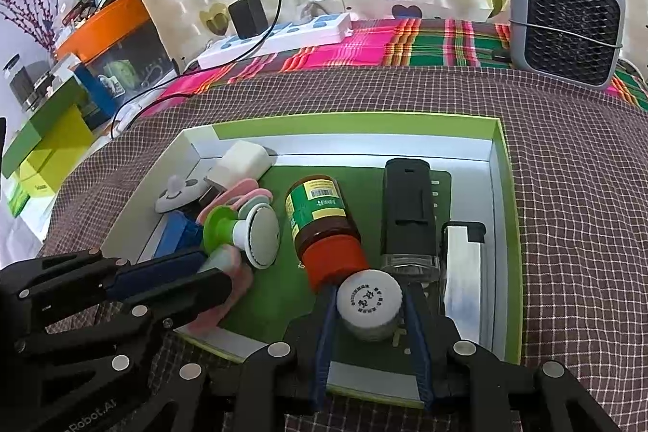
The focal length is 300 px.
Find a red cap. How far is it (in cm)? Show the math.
Pixel: (333, 259)
Endpoints: (306, 270), (361, 247)
Size in pixels = √((361 − 306)² + (270 − 247)²) = 60 px
Physical size ≈ 2.6 cm
Depth = focal length × physical size ÷ size in pixels = 300 × 2.6 ÷ 60 = 13.0 cm
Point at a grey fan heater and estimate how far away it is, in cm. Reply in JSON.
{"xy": [566, 13], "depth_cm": 17.0}
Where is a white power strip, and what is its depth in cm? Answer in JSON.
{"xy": [328, 28], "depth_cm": 33.1}
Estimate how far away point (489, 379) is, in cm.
6.3
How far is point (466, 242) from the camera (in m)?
0.14
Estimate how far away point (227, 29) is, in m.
0.45
